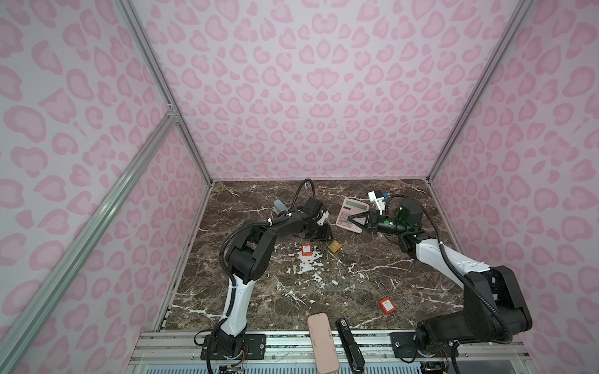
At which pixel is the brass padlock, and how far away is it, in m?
(334, 246), 0.968 m
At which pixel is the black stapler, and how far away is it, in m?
(357, 362), 0.671 m
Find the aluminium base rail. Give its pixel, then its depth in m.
(485, 351), 0.741 m
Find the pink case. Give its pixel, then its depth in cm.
(326, 358), 70.7 cm
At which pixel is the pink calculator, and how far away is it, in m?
(350, 207), 1.080 m
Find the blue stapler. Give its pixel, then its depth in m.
(279, 207), 1.044 m
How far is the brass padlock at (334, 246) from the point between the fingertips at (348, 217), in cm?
21.3
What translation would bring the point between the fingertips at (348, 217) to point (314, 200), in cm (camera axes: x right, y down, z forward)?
-11.8, -5.8, 3.3
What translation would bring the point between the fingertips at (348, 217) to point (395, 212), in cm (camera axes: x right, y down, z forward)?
13.7, -2.1, -6.3
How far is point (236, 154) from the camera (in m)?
1.147
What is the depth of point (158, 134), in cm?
83.6
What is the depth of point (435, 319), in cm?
62.5
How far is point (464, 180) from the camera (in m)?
1.028
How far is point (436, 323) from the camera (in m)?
0.619
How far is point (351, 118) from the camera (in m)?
1.011
